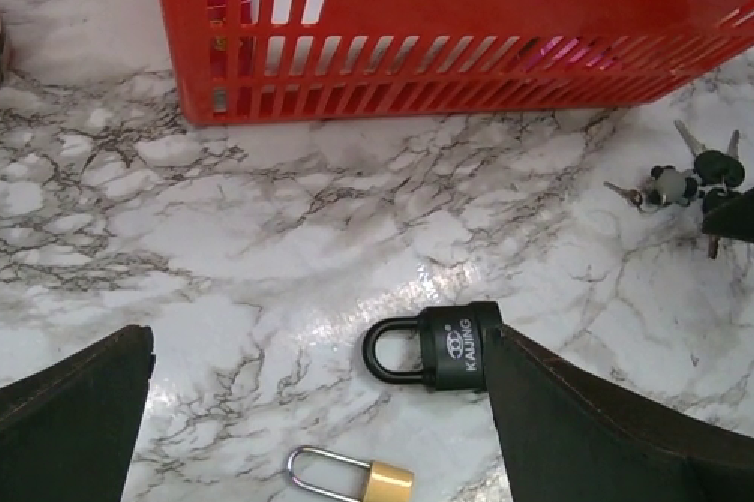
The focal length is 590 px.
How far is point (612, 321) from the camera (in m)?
0.42
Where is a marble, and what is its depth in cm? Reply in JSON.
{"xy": [62, 219], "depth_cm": 34.6}
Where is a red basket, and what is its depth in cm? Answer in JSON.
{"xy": [604, 2], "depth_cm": 31.3}
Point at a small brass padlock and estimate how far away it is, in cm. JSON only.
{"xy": [385, 498], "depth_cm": 33.1}
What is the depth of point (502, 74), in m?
0.37
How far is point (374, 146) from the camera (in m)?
0.41
